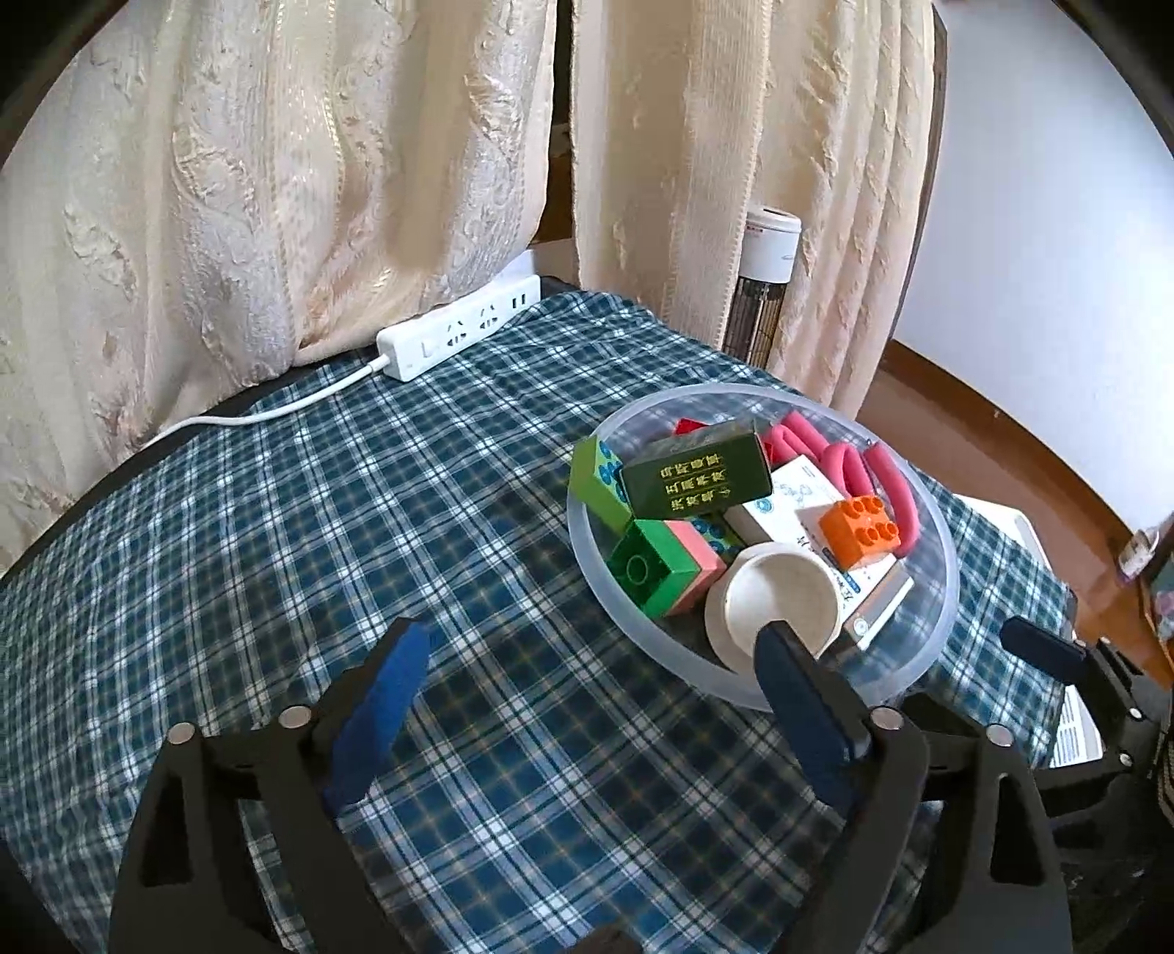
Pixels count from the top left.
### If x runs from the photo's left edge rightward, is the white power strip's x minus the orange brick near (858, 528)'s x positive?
no

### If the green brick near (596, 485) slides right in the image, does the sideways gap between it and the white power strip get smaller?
no

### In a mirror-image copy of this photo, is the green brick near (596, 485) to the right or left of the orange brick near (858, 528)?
right

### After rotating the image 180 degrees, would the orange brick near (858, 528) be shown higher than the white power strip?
yes

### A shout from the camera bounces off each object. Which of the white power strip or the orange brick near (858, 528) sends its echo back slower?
the white power strip

